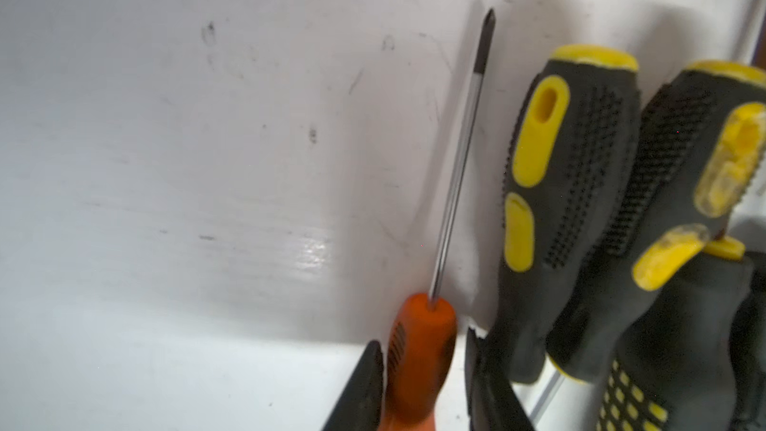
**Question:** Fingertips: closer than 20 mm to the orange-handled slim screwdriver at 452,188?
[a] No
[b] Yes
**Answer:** [a]

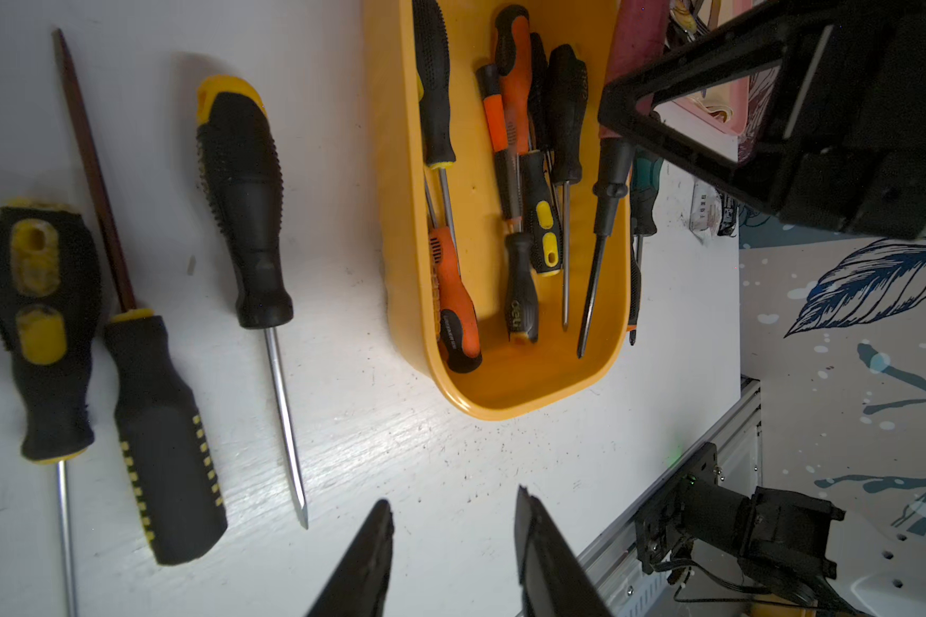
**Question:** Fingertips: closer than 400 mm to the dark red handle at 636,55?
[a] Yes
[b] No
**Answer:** [a]

